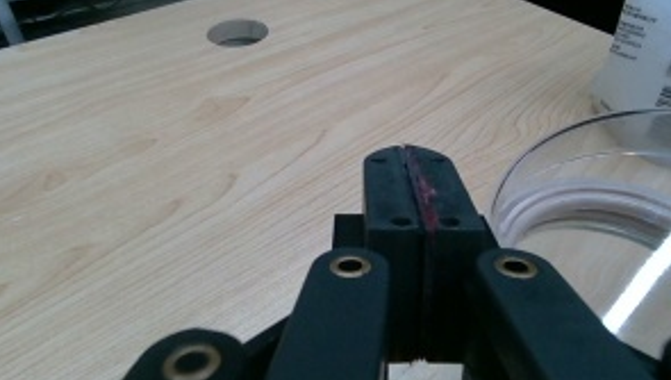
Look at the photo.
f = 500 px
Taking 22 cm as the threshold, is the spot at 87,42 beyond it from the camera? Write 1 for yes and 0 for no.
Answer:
1
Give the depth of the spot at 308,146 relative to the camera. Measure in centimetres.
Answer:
Approx. 29.6 cm
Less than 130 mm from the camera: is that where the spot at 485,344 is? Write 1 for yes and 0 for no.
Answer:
1
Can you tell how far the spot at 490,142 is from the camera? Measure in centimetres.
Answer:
Approx. 30.0 cm
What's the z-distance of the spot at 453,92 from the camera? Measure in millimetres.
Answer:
Approx. 340 mm
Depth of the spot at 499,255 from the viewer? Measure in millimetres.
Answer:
Approx. 74 mm
